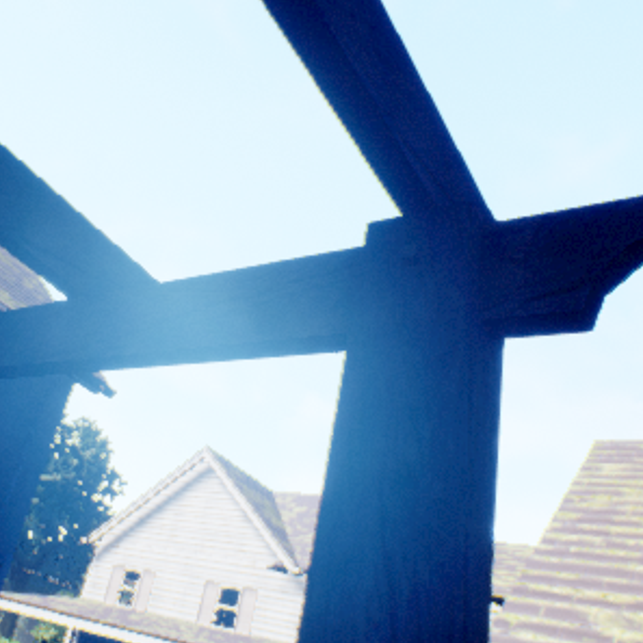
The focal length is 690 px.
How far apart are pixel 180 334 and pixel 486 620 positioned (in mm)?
666

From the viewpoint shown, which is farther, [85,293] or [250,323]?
[85,293]

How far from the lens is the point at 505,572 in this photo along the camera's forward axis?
76.1ft

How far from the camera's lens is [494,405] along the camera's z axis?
3.30ft

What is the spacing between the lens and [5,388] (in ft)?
36.4

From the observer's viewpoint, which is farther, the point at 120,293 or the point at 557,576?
the point at 557,576

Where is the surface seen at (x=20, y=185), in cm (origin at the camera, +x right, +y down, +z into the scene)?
(-62, -28, 133)

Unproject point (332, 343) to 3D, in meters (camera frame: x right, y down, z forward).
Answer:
(0.01, 0.03, 1.11)

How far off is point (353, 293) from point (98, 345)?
0.56 metres

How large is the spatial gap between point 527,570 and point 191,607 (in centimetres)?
2076

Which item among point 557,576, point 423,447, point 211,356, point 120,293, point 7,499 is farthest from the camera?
point 7,499

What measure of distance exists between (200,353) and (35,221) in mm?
474

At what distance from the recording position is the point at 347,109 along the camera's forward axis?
91cm

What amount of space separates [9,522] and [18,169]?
1130 centimetres

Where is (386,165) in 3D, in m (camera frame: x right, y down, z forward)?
(0.08, -0.22, 0.99)

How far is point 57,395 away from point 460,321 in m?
12.3

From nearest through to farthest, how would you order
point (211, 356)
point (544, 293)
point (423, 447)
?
point (423, 447)
point (544, 293)
point (211, 356)

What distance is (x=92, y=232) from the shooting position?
58.9 inches

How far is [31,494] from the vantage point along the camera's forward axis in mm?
11376

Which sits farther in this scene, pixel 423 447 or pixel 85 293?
pixel 85 293

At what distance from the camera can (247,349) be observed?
3.89ft

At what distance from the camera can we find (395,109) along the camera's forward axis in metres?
0.95

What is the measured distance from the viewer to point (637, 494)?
410 inches
